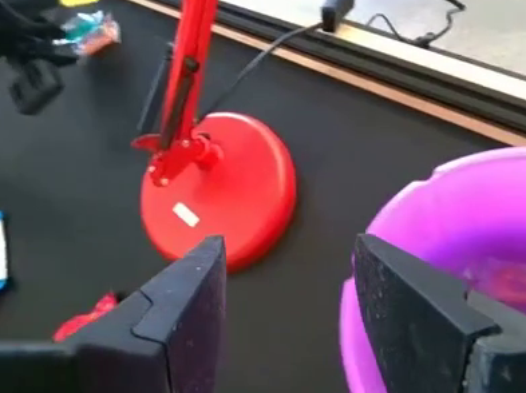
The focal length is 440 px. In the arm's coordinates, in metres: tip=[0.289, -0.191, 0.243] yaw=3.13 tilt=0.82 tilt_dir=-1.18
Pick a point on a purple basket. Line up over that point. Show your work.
Purple basket: at (515, 171)
Where the gripper would land: (402, 317)
Gap right in the image ≈ 0.074 m
Gap up in the image ≈ 0.061 m
Image right, in the arm's axes = (cos(yaw), sin(yaw)) = (cos(3.13), sin(3.13)) = (-1.000, 0.012)
Image up, in the arm's axes = (-sin(yaw), cos(yaw)) = (-0.012, -1.000)
Move = gap right * image right + gap up * image up = 0.074 * (-1.000, 0.012) + 0.061 * (-0.012, -1.000) = (-0.075, -0.060) m
New position = tip + move = (0.289, -0.191) + (-0.075, -0.060) = (0.214, -0.251) m
Length of the move = sqrt((-0.075)^2 + (-0.060)^2) = 0.096 m
Lined up already (within 0.02 m)? 0.096 >= 0.02, so no
